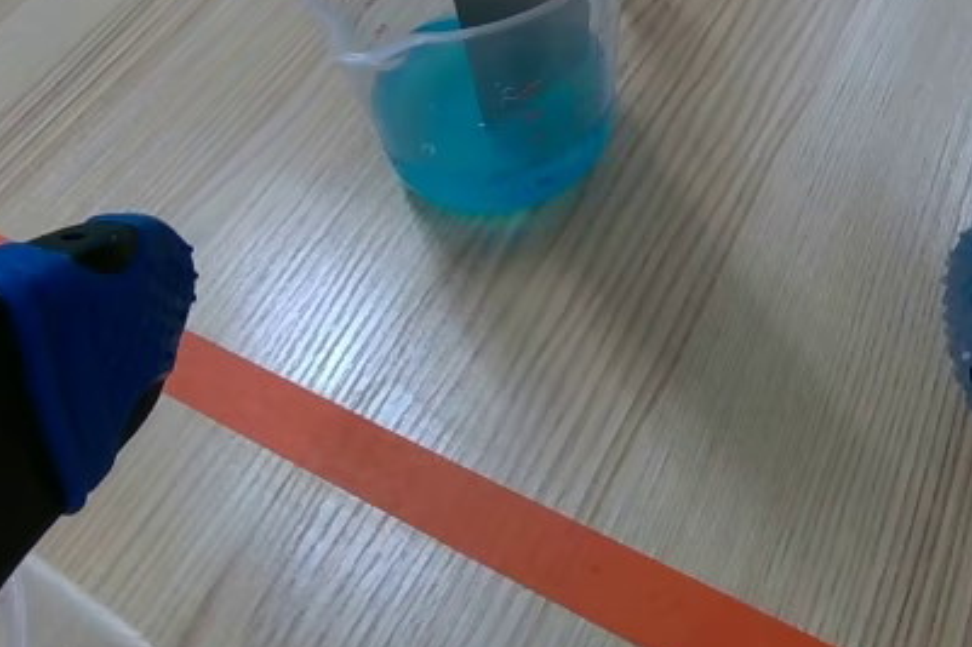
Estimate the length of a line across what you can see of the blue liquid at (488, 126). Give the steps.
Actual span ≈ 7.1 cm
Opposite edges: (381, 136), (613, 116)
Span in the image = √((613 − 381)² + (136 − 116)²) = 233 px
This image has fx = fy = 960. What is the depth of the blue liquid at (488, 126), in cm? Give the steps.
Distance from the camera = focal length × actual span / span in the image = 960 × 7.1 / 233 = 29.3 cm
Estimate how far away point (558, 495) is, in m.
0.242
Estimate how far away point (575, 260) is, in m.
0.286
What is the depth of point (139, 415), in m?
0.106
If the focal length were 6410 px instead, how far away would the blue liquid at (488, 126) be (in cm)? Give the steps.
Distance from the camera = focal length × actual span / span in the image = 6410 × 7.1 / 233 = 195.3 cm
